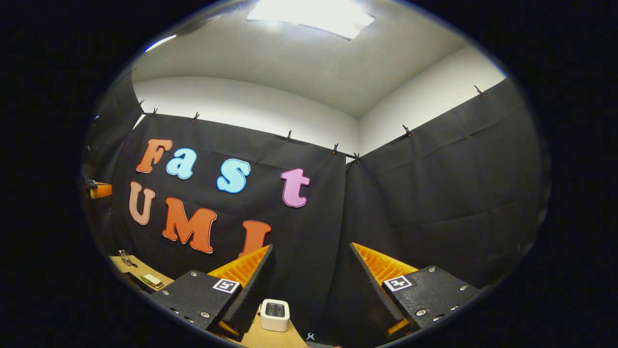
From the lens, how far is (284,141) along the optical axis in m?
1.053

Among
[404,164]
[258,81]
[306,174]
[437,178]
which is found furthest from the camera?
[258,81]

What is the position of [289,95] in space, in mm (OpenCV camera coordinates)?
(-281, -1817, 2300)

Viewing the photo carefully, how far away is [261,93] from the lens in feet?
6.912

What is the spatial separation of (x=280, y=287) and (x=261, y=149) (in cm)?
96.2

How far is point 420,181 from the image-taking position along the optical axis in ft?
1.896

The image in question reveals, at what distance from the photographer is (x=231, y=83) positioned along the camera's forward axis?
1880 mm

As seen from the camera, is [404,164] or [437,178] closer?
[437,178]

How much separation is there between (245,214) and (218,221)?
0.543 feet

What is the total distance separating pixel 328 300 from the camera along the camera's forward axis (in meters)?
0.698

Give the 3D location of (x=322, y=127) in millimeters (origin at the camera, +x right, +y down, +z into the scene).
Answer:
(280, -1177, 2511)

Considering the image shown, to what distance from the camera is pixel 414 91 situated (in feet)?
4.295

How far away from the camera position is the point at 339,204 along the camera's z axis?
0.942 m

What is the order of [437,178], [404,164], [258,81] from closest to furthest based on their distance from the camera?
[437,178] < [404,164] < [258,81]

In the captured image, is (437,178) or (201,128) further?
(201,128)

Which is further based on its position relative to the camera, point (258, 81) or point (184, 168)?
point (258, 81)

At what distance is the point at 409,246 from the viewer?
20.09 inches

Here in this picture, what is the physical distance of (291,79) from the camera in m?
2.011

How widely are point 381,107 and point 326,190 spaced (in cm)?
204.2

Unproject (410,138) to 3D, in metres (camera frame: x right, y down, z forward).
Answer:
(0.581, -0.319, 0.707)

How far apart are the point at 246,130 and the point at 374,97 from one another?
2207 millimetres

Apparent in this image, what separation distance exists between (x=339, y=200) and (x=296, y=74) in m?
2.323

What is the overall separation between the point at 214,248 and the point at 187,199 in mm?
369
